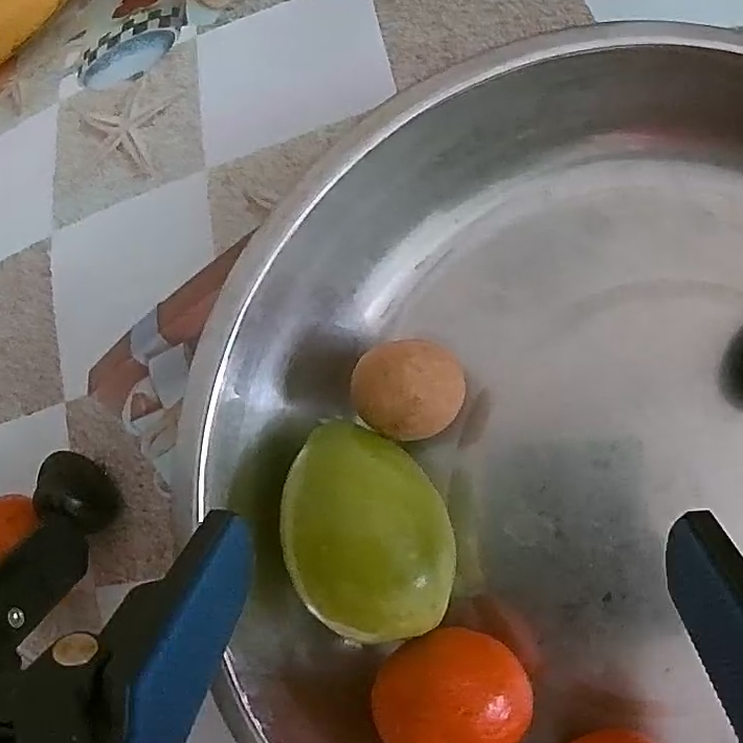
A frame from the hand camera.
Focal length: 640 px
grip width for the green mango at (370, 547): 3.7 centimetres
nearest to cam (the green mango at (370, 547)|the steel bowl at (669, 103)): The green mango
est. distance the green mango at (370, 547) to the steel bowl at (669, 103): 13.0 centimetres
